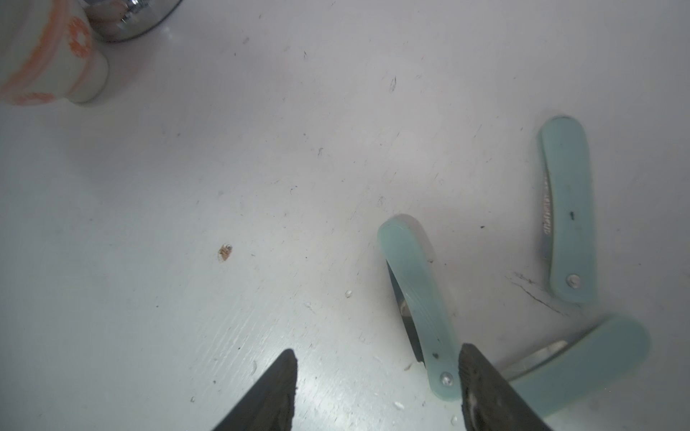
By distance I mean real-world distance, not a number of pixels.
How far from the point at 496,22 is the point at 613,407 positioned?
227 millimetres

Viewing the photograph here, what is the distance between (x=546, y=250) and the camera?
13.9 cm

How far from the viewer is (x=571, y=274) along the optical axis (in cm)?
13.2

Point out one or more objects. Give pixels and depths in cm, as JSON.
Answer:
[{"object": "white table", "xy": [187, 224], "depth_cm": 18.1}, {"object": "mint knife", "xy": [418, 299], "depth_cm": 14.6}]

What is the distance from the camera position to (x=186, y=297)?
172mm

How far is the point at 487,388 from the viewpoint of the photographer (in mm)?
69

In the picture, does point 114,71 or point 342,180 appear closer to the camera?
point 342,180

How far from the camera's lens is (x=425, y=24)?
0.587 ft

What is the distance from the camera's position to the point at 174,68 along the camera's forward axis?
21.0 centimetres

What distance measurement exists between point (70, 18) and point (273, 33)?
0.153m

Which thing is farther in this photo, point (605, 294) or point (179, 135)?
point (179, 135)

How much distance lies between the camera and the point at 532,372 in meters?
0.124

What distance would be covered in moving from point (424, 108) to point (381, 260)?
0.334 feet

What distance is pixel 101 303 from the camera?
0.599 feet

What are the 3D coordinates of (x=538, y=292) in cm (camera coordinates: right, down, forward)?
(10.4, 3.8, 13.5)

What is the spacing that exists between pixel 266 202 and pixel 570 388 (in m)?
0.200

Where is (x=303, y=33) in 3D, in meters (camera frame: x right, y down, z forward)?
(-0.040, -0.141, 0.195)

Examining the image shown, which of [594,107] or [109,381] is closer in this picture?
[594,107]
